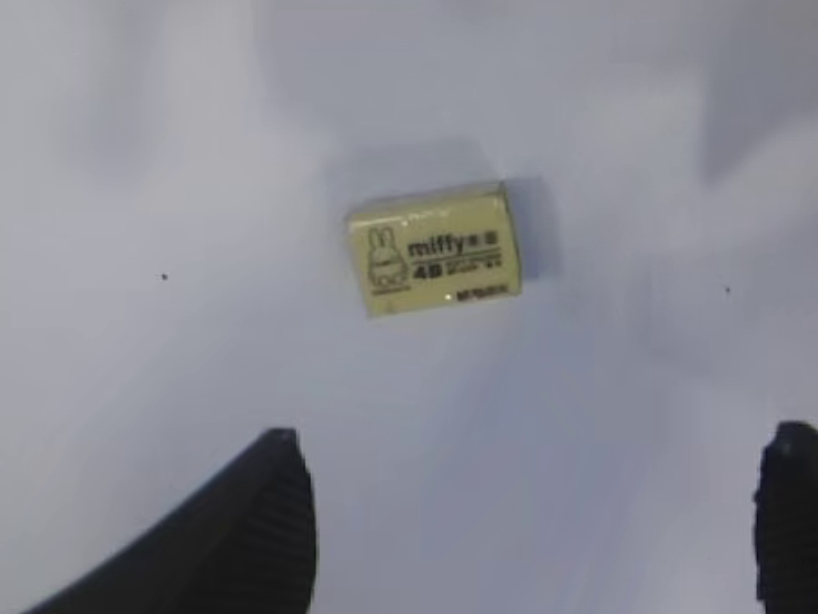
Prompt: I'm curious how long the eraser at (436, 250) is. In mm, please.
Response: about 33mm

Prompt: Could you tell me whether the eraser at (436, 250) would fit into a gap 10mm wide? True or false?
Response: false

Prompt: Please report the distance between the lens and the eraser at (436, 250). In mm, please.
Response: about 176mm

